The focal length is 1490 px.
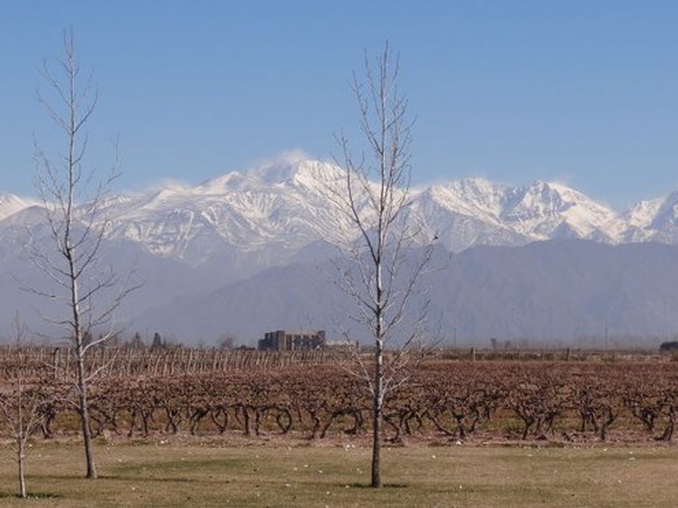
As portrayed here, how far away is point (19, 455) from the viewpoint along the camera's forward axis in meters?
30.7

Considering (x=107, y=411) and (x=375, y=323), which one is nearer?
(x=375, y=323)

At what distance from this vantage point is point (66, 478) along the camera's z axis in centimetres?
3442

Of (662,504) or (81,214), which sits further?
(81,214)

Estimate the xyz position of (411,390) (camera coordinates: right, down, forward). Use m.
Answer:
(3.62, 6.84, 74.36)

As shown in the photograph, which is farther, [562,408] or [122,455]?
[562,408]

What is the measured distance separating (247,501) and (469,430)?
868 inches

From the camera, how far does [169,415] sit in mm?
50036

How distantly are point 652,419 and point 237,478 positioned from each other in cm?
2081

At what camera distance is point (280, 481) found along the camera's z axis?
33884 mm

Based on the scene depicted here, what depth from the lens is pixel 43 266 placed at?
115 ft

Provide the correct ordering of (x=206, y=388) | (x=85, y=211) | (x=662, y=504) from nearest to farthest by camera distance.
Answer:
(x=662, y=504), (x=85, y=211), (x=206, y=388)

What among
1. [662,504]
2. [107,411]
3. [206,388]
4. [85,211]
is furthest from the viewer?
[206,388]

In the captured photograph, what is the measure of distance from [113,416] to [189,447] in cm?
581

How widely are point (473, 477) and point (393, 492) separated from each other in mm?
3600

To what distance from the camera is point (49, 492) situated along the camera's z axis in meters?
31.6

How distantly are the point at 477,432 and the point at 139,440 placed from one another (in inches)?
464

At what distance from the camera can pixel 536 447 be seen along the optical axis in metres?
44.7

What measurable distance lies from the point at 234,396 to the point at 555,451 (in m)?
28.8

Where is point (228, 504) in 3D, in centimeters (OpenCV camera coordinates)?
(-221, 498, 2952)

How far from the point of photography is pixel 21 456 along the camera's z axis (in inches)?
1207

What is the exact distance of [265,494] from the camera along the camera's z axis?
31.0 meters

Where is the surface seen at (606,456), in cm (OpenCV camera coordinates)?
(716, 544, 4005)
